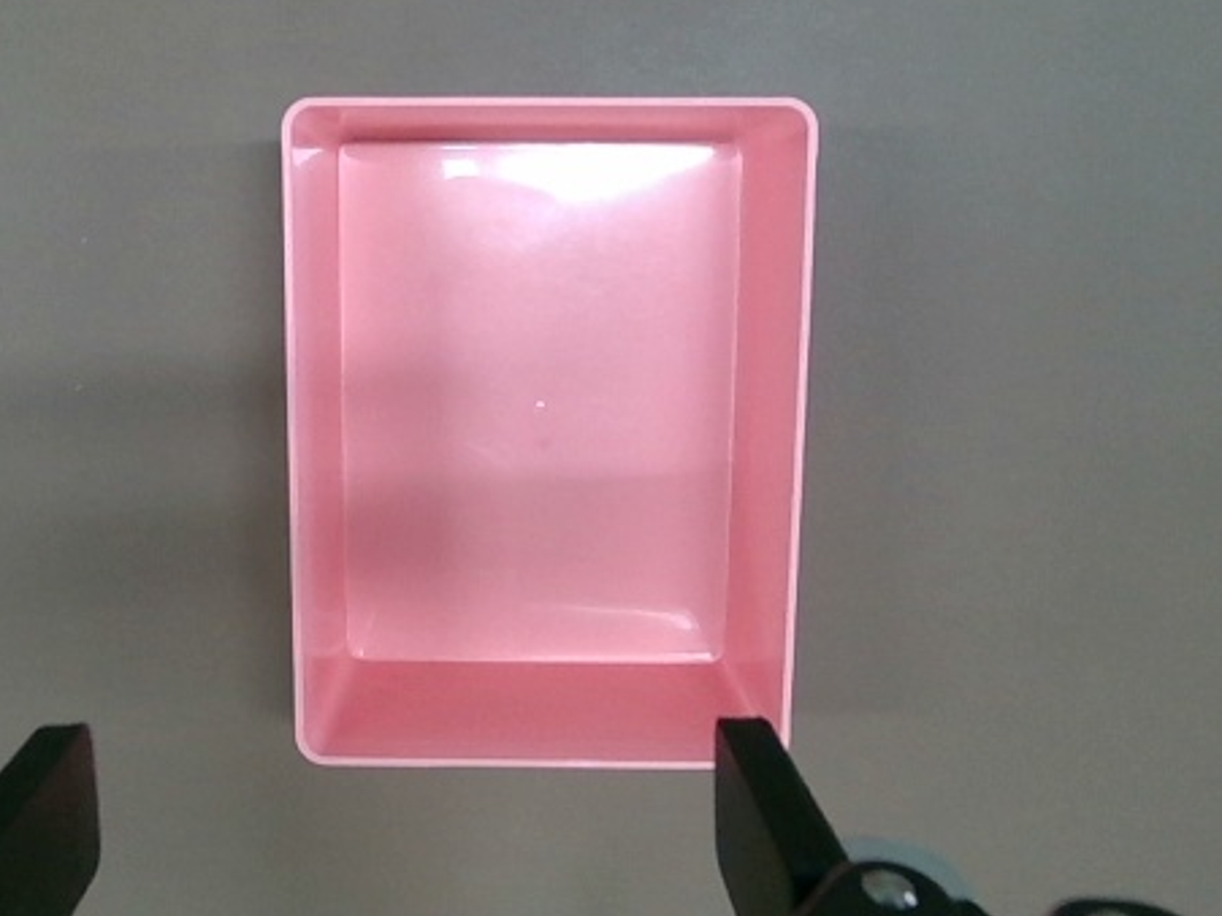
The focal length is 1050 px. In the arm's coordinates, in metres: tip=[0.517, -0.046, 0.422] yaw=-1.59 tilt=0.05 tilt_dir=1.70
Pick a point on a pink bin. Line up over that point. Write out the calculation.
Pink bin: at (551, 291)
Where the gripper would land: (482, 370)
Gap right in the image ≈ 0.038 m
Gap up in the image ≈ 0.044 m
Image right, in the arm's axes = (cos(yaw), sin(yaw)) = (cos(-1.59), sin(-1.59)) = (-0.019, -1.000)
Image up, in the arm's axes = (-sin(yaw), cos(yaw)) = (1.000, -0.019)
Move = gap right * image right + gap up * image up = 0.038 * (-0.019, -1.000) + 0.044 * (1.000, -0.019) = (0.043, -0.039) m
New position = tip + move = (0.517, -0.046) + (0.043, -0.039) = (0.560, -0.085) m
Length of the move = sqrt(0.043^2 + (-0.039)^2) = 0.058 m
Already lined up (within 0.02 m)? 0.058 >= 0.02, so no
